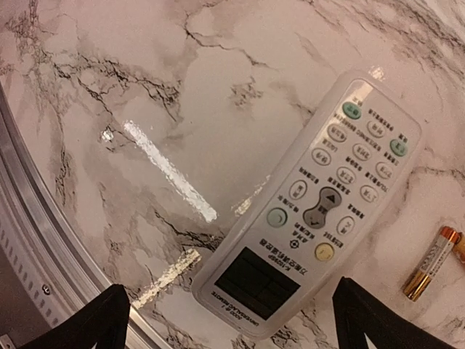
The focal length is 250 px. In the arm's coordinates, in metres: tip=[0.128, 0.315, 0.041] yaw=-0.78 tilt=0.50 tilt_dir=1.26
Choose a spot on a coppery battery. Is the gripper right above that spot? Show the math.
Coppery battery: pixel (429, 262)
Where the gripper would land: (237, 285)
Offset right in the image: about 0.100 m
Offset up in the image: about 0.005 m
Image right, in the arm's axes = (cos(yaw), sin(yaw)) = (cos(-0.78), sin(-0.78)) = (0.711, -0.703)
Image up, in the arm's axes = (-sin(yaw), cos(yaw)) = (0.703, 0.711)
Move = offset right * image right + offset up * image up = 0.100 * (0.711, -0.703) + 0.005 * (0.703, 0.711) = (0.075, -0.067) m
New position = tip + move = (0.128, 0.315) + (0.075, -0.067) = (0.203, 0.248) m
Length of the move = sqrt(0.075^2 + (-0.067)^2) = 0.101 m
Lined up (within 0.02 m)? 0.101 >= 0.02, so no
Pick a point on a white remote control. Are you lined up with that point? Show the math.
White remote control: pixel (338, 176)
Where the gripper would land: (237, 285)
Offset right in the image: about 0.041 m
Offset up in the image: about 0.050 m
Image right, in the arm's axes = (cos(yaw), sin(yaw)) = (cos(-0.78), sin(-0.78)) = (0.711, -0.703)
Image up, in the arm's axes = (-sin(yaw), cos(yaw)) = (0.703, 0.711)
Move = offset right * image right + offset up * image up = 0.041 * (0.711, -0.703) + 0.050 * (0.703, 0.711) = (0.064, 0.007) m
New position = tip + move = (0.128, 0.315) + (0.064, 0.007) = (0.192, 0.322) m
Length of the move = sqrt(0.064^2 + 0.007^2) = 0.064 m
Lined up (within 0.02 m)? 0.064 >= 0.02, so no
